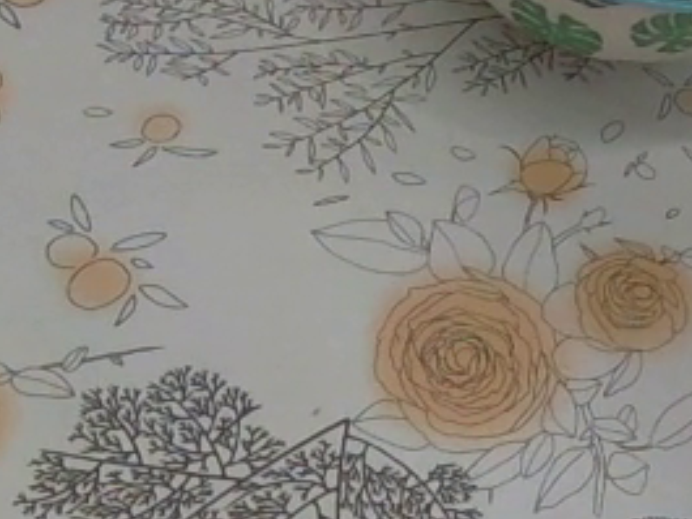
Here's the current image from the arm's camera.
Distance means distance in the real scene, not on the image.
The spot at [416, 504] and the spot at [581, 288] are 6.4 centimetres apart.
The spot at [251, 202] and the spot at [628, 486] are 10.4 centimetres apart.
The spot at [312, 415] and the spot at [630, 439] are 6.7 centimetres apart.
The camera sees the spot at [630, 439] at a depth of 20.8 centimetres.
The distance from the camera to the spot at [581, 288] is 22.8 centimetres.
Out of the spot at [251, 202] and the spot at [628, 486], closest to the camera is the spot at [628, 486].
